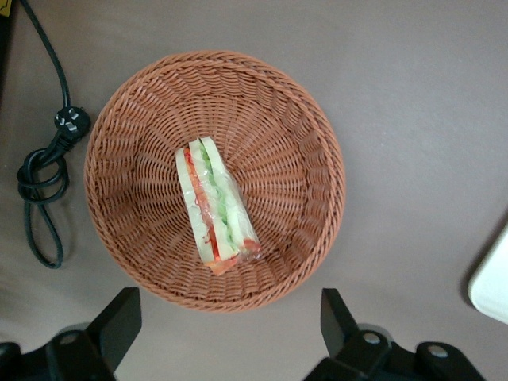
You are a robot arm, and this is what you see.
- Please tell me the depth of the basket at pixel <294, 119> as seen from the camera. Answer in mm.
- 335 millimetres
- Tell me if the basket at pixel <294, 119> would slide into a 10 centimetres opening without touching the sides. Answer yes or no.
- no
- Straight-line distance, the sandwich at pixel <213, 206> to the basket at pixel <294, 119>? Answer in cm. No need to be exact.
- 13 centimetres
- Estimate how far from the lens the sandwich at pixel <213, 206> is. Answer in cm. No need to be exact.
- 30 centimetres
